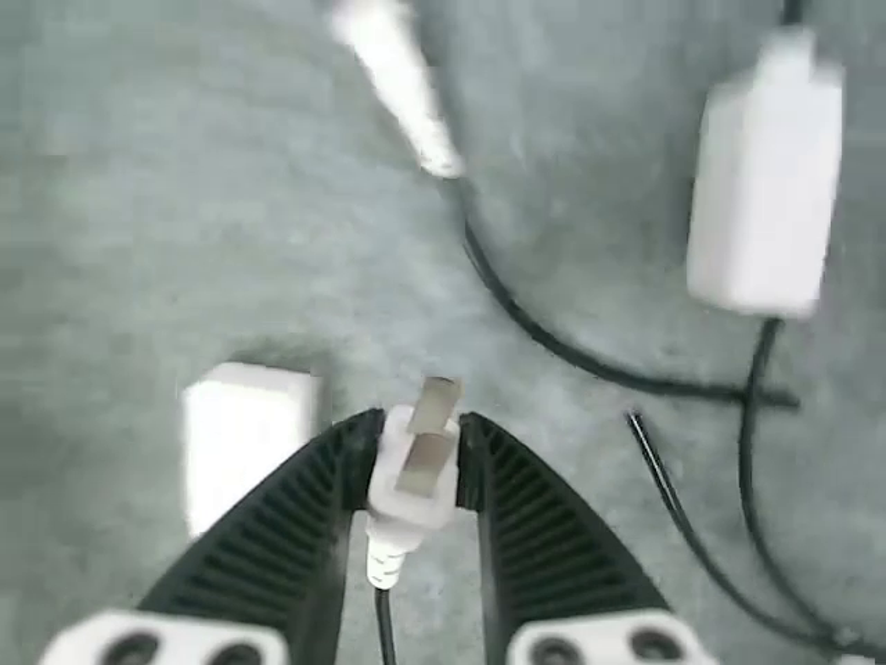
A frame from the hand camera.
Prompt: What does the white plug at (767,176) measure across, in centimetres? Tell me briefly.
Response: Approximately 3.2 cm.

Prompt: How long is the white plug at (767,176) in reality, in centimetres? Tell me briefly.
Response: close to 7.4 cm

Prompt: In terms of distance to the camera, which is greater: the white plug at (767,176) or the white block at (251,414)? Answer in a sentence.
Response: The more distant is the white block.

